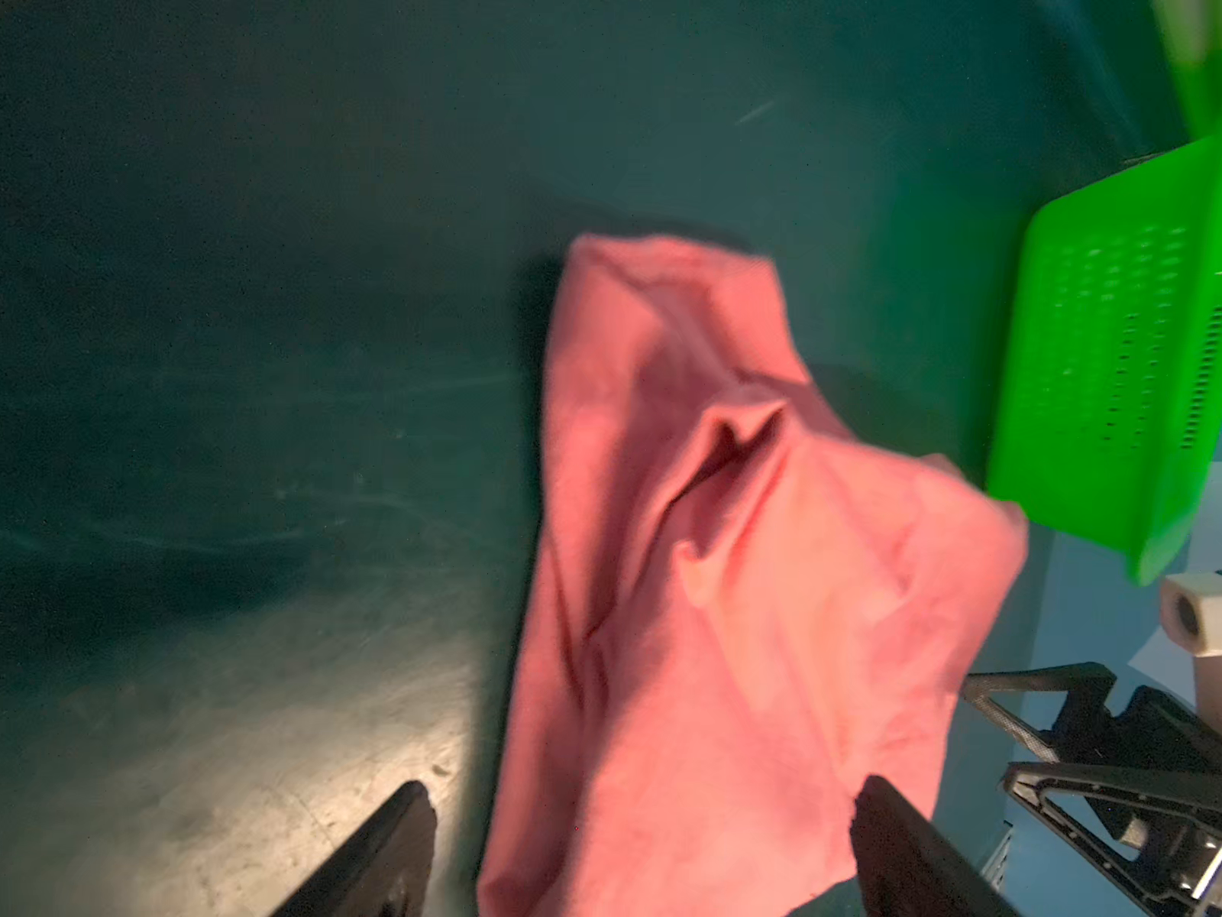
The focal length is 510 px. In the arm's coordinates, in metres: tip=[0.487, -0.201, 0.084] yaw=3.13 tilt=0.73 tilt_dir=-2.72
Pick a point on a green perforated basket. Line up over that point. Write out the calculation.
Green perforated basket: pixel (1138, 262)
Where the gripper would land: (483, 627)
Error right in the picture: about 0.345 m
Error up in the picture: about 0.124 m
Picture right, in the arm's axes = (cos(yaw), sin(yaw)) = (cos(3.13), sin(3.13)) = (-1.000, 0.012)
Picture up, in the arm's axes = (-sin(yaw), cos(yaw)) = (-0.012, -1.000)
Move = error right * picture right + error up * picture up = 0.345 * (-1.000, 0.012) + 0.124 * (-0.012, -1.000) = (-0.346, -0.120) m
New position = tip + move = (0.487, -0.201) + (-0.346, -0.120) = (0.141, -0.321) m
Length of the move = sqrt((-0.346)^2 + (-0.120)^2) = 0.366 m
Lined up to begin with (within 0.02 m)? 0.366 >= 0.02, so no
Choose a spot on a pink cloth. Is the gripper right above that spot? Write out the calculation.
Pink cloth: pixel (777, 575)
Where the gripper would land: (483, 627)
Error right in the picture: about 0.089 m
Error up in the picture: about 0.004 m
Picture right, in the arm's axes = (cos(yaw), sin(yaw)) = (cos(3.13), sin(3.13)) = (-1.000, 0.012)
Picture up, in the arm's axes = (-sin(yaw), cos(yaw)) = (-0.012, -1.000)
Move = error right * picture right + error up * picture up = 0.089 * (-1.000, 0.012) + 0.004 * (-0.012, -1.000) = (-0.089, -0.003) m
New position = tip + move = (0.487, -0.201) + (-0.089, -0.003) = (0.398, -0.204) m
Length of the move = sqrt((-0.089)^2 + (-0.003)^2) = 0.089 m
Lined up (within 0.02 m)? 0.089 >= 0.02, so no
